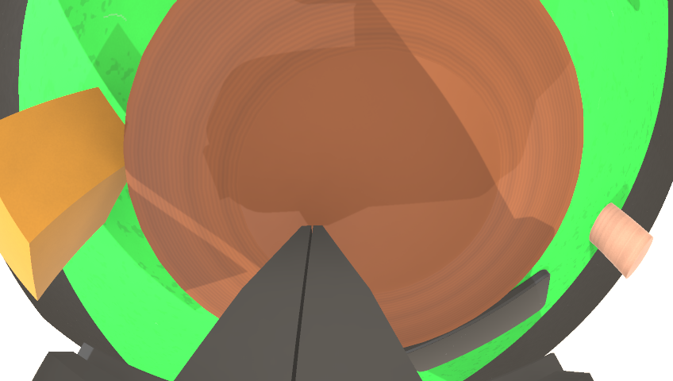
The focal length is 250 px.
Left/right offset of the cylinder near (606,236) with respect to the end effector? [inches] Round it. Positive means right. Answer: +9
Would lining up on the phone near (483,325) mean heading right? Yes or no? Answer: Yes
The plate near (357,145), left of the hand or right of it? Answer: right
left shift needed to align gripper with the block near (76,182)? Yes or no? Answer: Yes
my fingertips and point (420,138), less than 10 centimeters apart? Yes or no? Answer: Yes
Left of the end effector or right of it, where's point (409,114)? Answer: right
